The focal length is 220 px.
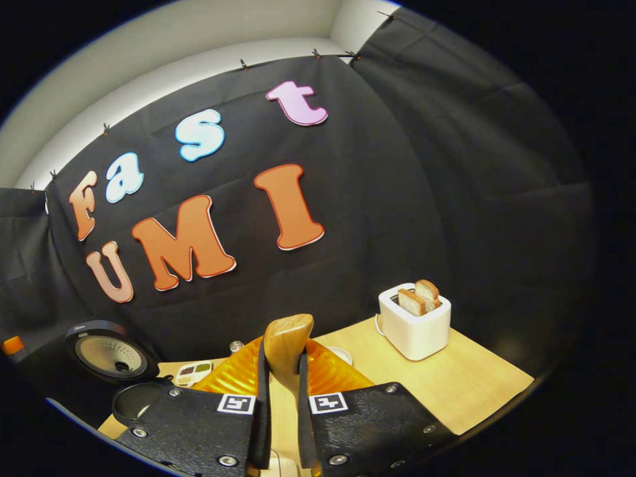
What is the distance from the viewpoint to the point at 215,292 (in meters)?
0.670

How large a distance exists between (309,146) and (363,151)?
0.203 meters

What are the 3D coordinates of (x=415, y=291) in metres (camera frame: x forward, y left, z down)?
(0.501, -0.261, 0.152)

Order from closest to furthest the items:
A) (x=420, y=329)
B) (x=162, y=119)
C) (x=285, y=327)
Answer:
(x=285, y=327) → (x=420, y=329) → (x=162, y=119)

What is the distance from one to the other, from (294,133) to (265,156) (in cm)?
15.2

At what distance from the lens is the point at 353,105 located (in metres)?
0.706

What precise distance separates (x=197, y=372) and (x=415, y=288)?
800mm

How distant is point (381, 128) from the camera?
727mm

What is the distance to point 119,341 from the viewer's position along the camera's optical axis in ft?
0.821

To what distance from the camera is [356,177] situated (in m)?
0.722

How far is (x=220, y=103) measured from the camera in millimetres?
617

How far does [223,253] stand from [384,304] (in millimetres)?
542

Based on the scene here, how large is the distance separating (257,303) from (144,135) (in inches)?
36.37

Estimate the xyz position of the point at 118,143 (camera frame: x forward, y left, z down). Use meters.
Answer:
(0.529, 0.853, -0.505)

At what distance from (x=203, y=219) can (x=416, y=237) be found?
0.789 metres

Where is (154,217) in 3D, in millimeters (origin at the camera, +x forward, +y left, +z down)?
(600, 584, -93)

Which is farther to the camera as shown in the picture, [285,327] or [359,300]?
[359,300]

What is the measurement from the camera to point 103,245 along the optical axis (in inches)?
21.81

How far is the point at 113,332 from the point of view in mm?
240

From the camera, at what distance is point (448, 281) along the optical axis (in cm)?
80.7

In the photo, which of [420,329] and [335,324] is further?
[335,324]

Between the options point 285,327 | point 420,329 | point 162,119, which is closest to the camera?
point 285,327

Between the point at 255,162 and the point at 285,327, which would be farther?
the point at 255,162
